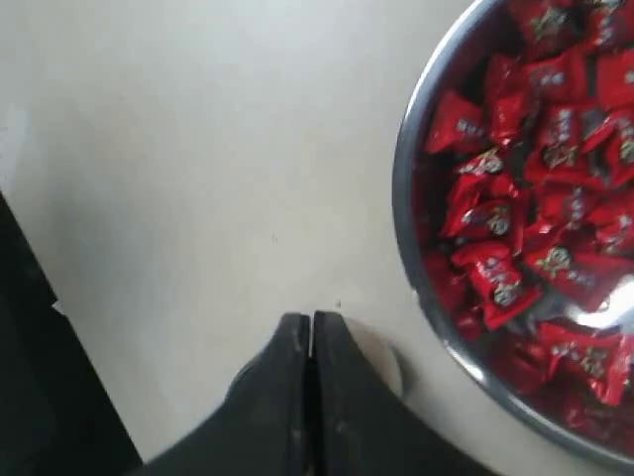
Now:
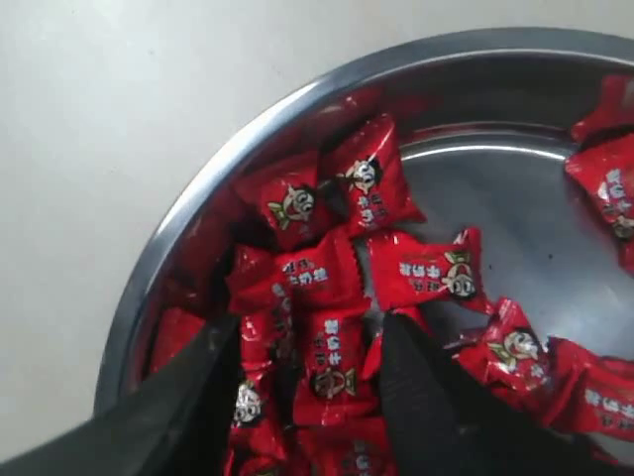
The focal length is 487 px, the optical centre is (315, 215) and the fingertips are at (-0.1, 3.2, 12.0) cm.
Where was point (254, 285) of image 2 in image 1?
[504, 83]
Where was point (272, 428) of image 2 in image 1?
[509, 179]
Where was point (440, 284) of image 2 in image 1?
out of view
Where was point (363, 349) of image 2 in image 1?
[585, 134]
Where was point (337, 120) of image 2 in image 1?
out of view
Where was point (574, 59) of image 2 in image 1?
out of view
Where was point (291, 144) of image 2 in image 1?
out of view
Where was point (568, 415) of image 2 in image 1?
out of view
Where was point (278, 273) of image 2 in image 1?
[523, 76]
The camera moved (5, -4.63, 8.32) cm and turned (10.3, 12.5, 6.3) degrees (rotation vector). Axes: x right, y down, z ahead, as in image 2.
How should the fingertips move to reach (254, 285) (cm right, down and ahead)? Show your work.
In image 1: (504, 83)
Lens distortion: small
Corrected for the turn = (504, 83) rotated by (-10.3, -12.5, -6.3) degrees = (376, 166)
Parallax in x = 376 - 254 = 122 px
Pixels from centre = 376 - 315 = 61 px
Depth = (focal length · move right - pixels from centre · move ahead) / parallax = (487 · 5 - 61 · 8.32) / 122 = (2435 - 507.52) / 122 = 1927.48 / 122 = 15.8 cm
Right of the camera = (x - centre x) · depth / focal length = (254 - 315) · 15.8 / 487 = -2.0 cm
Down from the camera = (y - centre y) · depth / focal length = (285 - 215) · 15.8 / 487 = 2.3 cm
From the fingertips = (right, down, depth) - fingertips = (-2.0, 2.3, 15.8) - (-0.1, 3.2, 12.0) = (-1.9, -0.9, 3.8) cm
Would closing now pinch that exact spot? no
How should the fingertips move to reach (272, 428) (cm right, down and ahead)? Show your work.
In image 1: (509, 179)
Lens distortion: small
Corrected for the turn = (509, 179) rotated by (-10.3, -12.5, -6.3) degrees = (394, 252)
Parallax in y = 252 - 428 = -176 px
Pixels from centre = 252 - 215 = 37 px
Depth = (focal length · move down - pixels from centre · move ahead) / parallax = (487 · (-4.63) - 37 · 8.32) / (-176) = (-2254.81 - 307.84) / (-176) = -2562.65 / (-176) = 14.6 cm
Right of the camera = (x - centre x) · depth / focal length = (272 - 315) · 14.6 / 487 = -1.3 cm
Down from the camera = (y - centre y) · depth / focal length = (428 - 215) · 14.6 / 487 = 6.4 cm
From the fingertips = (right, down, depth) - fingertips = (-1.3, 6.4, 14.6) - (-0.1, 3.2, 12.0) = (-1.2, 3.2, 2.6) cm
Would closing now pinch that exact spot? no
